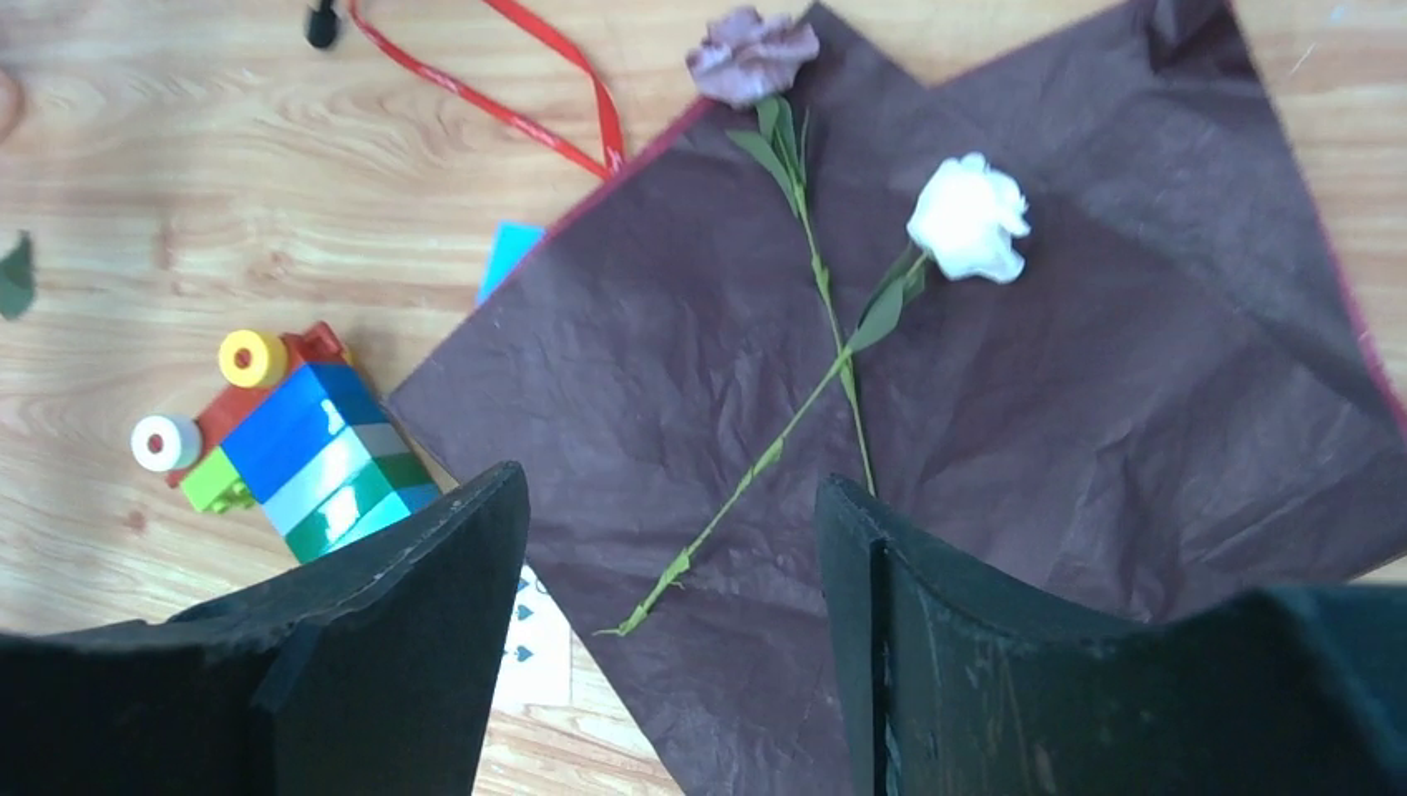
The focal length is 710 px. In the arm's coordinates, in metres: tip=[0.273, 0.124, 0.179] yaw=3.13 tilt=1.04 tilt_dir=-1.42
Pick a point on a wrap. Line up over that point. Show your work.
Wrap: at (1029, 431)
Where the gripper would land: (792, 488)
Error right in the image: about 0.093 m
Error up in the image: about 0.020 m
Image right, in the arm's axes = (cos(yaw), sin(yaw)) = (cos(3.13), sin(3.13)) = (-1.000, 0.012)
Image up, in the arm's axes = (-sin(yaw), cos(yaw)) = (-0.012, -1.000)
Move = error right * image right + error up * image up = 0.093 * (-1.000, 0.012) + 0.020 * (-0.012, -1.000) = (-0.093, -0.019) m
Target = tip + move = (0.273, 0.124) + (-0.093, -0.019) = (0.180, 0.105) m
Length of the move = sqrt((-0.093)^2 + (-0.019)^2) = 0.095 m
Already lined up (within 0.02 m)? 0.095 >= 0.02, so no
